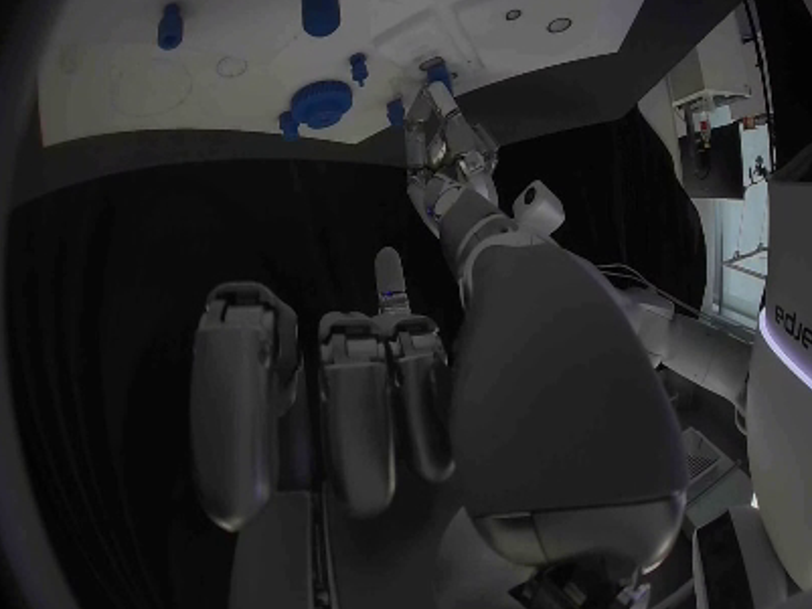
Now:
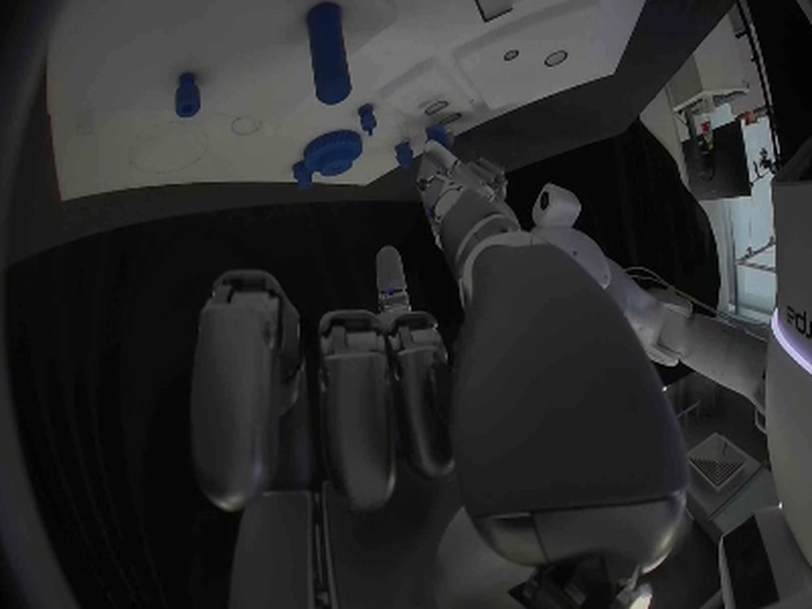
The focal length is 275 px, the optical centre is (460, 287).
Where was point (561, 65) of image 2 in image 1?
[564, 34]
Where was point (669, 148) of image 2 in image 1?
[665, 142]
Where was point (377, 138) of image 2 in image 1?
[368, 92]
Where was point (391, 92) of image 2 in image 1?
[385, 41]
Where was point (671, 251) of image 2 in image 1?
[660, 244]
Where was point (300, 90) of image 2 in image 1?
[289, 30]
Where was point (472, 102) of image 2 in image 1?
[469, 63]
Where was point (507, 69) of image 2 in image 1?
[508, 31]
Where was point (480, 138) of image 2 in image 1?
[476, 105]
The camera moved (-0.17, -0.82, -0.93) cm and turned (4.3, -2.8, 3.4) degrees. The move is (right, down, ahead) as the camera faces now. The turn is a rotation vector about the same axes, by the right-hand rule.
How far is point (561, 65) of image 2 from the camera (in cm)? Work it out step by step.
Same point in image 1: (564, 34)
Lens distortion: too large to triangulate
Estimated depth ≈ 24.1 cm
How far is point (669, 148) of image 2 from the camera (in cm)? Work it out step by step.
Same point in image 1: (665, 142)
Lens distortion: too large to triangulate
Estimated depth ≈ 133.1 cm
